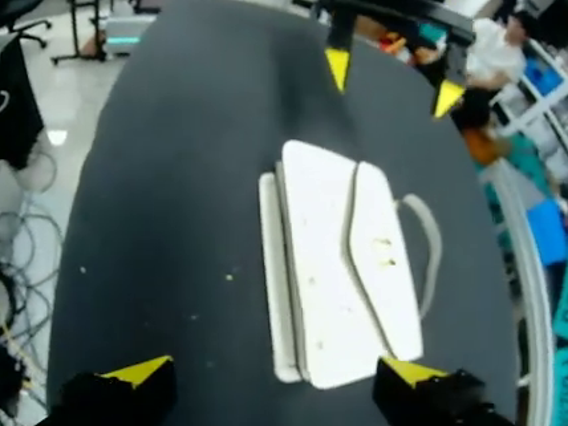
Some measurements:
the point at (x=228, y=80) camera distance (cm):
34.9
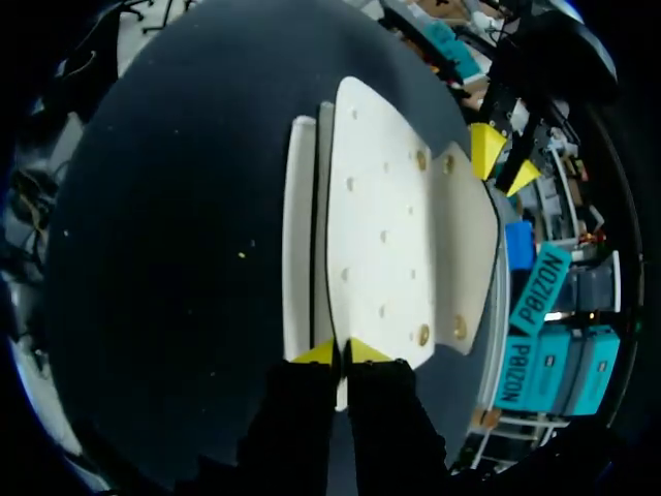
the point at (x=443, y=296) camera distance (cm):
17.0
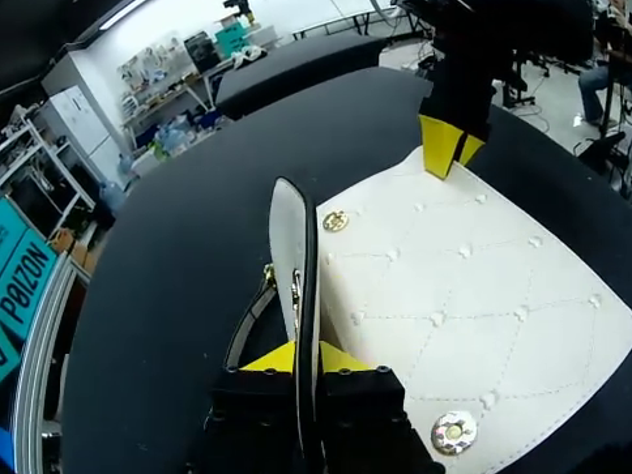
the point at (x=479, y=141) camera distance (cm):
16.2
